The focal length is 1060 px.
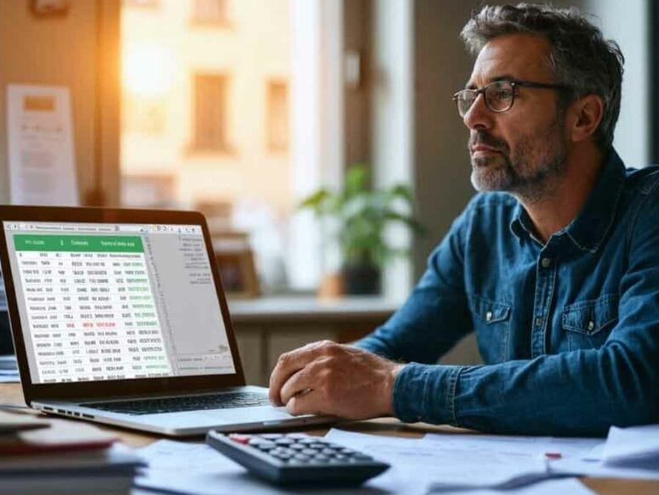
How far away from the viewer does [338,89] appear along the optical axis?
13.5 ft

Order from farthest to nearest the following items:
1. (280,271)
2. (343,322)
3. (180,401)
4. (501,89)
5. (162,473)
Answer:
(280,271)
(343,322)
(501,89)
(180,401)
(162,473)

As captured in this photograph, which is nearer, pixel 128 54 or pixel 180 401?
pixel 180 401

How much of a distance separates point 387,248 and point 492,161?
1.98 m

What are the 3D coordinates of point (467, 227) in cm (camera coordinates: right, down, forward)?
(26, -4, 196)

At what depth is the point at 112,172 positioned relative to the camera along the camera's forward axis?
293 cm

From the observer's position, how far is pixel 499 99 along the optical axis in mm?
1772

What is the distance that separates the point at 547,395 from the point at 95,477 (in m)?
0.64

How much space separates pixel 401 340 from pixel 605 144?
1.65 feet

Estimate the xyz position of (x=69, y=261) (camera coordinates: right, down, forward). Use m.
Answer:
(-0.39, 0.02, 1.58)

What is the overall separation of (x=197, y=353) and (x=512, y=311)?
546 mm

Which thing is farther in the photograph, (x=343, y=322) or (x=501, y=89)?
(x=343, y=322)

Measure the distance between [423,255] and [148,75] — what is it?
119cm

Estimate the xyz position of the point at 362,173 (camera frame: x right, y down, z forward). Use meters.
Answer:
(0.12, -0.27, 3.84)

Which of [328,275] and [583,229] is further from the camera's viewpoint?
[328,275]

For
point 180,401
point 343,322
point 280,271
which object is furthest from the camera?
point 280,271

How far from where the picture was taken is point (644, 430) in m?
1.21

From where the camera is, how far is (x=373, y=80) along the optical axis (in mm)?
4041

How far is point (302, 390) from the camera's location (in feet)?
4.61

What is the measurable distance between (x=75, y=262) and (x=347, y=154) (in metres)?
2.60

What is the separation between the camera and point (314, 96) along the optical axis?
4.13m

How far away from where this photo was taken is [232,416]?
54.1 inches

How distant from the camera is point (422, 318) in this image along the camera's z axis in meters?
1.95
